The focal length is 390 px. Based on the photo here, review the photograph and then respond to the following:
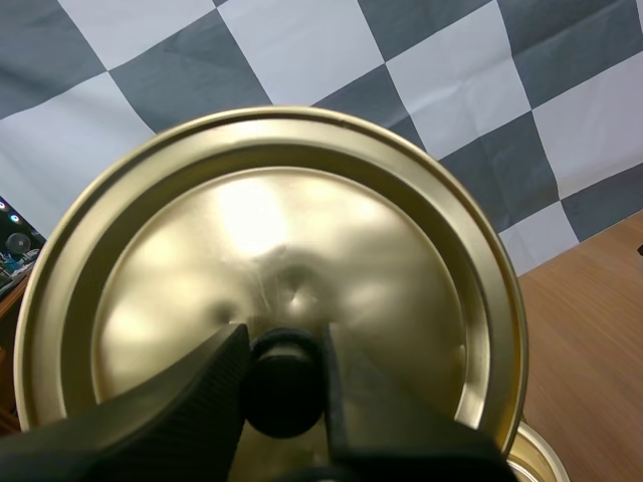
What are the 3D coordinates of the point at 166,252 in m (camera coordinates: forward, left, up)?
(0.147, 0.061, -0.005)

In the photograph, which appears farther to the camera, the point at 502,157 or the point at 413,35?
the point at 502,157

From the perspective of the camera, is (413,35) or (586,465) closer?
(586,465)

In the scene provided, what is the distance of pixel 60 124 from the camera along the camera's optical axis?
49.5 centimetres

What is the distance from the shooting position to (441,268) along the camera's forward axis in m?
0.15

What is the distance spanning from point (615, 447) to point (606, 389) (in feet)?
0.21

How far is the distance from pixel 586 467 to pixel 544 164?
396mm

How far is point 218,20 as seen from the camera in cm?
47.9

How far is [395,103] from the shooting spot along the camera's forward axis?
53.7cm

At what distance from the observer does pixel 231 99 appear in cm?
51.3

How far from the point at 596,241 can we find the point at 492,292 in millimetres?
580

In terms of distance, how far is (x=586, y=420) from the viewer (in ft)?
1.40

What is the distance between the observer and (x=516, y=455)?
1.294 feet

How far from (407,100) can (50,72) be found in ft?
1.49

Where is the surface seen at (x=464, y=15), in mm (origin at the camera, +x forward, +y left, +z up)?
(496, -174, 288)

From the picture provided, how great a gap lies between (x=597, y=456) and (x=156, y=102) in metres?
0.65

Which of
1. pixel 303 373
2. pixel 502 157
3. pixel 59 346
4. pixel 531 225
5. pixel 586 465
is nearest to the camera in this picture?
pixel 303 373

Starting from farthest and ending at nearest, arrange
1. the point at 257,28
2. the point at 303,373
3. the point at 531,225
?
the point at 531,225
the point at 257,28
the point at 303,373

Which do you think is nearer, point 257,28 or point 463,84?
point 257,28

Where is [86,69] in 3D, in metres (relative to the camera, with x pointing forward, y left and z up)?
(0.479, 0.299, 0.211)

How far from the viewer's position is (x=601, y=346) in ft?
1.57

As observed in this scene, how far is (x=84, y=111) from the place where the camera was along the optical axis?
0.49m

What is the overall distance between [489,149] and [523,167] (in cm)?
6.2
